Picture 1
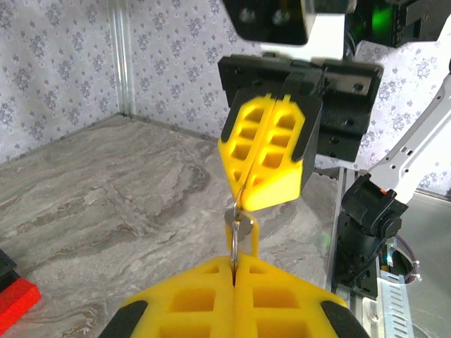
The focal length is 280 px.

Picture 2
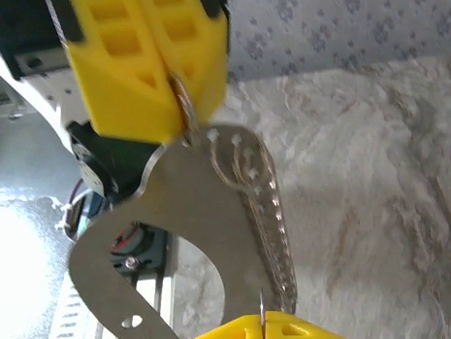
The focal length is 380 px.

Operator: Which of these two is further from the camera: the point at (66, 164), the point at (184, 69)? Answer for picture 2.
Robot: The point at (66, 164).
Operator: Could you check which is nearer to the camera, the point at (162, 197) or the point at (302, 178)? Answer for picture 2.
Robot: The point at (162, 197).
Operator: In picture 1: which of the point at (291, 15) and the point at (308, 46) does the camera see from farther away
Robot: The point at (308, 46).
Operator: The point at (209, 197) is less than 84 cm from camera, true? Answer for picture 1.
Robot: Yes.
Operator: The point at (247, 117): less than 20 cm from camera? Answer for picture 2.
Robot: No.
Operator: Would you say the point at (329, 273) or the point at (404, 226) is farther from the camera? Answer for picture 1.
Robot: The point at (404, 226).
